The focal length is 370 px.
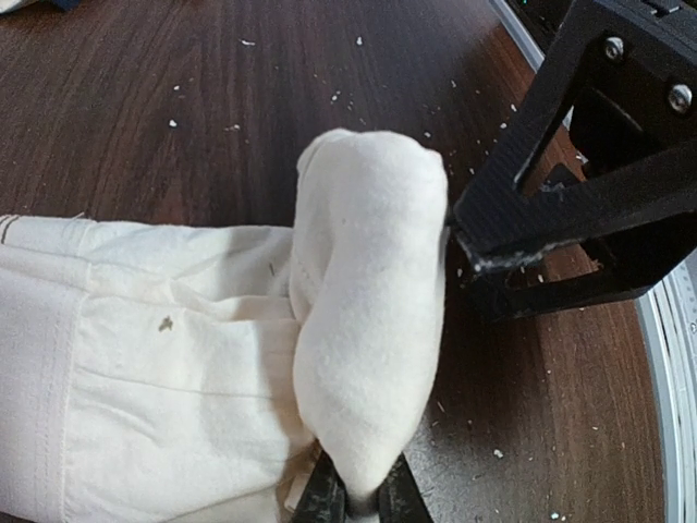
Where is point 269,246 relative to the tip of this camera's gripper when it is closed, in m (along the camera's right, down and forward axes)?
(-0.029, -0.061, 0.018)

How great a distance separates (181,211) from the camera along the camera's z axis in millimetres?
113

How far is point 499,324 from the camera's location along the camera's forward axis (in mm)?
148

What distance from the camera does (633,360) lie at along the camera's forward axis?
0.182 metres

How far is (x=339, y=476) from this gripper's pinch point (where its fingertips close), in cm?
1.9

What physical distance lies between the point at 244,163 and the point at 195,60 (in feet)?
0.216

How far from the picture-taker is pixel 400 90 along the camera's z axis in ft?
0.592

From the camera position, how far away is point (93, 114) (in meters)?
0.111

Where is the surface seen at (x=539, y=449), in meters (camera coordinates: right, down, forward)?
(0.079, 0.076, 0.133)

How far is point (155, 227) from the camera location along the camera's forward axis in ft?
0.339

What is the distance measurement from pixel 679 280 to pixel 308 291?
34.4 centimetres

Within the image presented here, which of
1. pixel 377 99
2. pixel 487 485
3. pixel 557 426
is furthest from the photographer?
pixel 377 99

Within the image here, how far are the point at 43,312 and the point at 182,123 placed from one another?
3.42 inches

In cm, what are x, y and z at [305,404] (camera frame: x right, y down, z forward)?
(-1.1, 2.9, 7.6)

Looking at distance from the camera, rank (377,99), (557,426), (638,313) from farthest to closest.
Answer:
(638,313) → (377,99) → (557,426)

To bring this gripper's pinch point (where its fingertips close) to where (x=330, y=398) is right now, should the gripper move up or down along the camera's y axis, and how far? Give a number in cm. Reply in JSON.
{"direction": "up", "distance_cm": 2.7}

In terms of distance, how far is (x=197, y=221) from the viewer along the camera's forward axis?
11.4 cm

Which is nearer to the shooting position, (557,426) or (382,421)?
(382,421)

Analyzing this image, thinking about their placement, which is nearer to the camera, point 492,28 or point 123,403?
point 123,403

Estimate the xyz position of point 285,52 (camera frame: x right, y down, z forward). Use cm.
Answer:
(-3.6, -11.1, 16.0)

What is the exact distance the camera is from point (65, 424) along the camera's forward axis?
68mm

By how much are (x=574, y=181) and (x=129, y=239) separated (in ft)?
0.566

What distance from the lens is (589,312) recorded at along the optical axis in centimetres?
17.7

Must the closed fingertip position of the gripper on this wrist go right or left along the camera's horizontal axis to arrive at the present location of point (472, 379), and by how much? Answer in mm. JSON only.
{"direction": "right", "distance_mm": 43}

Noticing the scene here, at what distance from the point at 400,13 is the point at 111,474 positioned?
298 millimetres

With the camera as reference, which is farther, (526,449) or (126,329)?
(526,449)

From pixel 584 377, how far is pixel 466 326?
8.1 centimetres
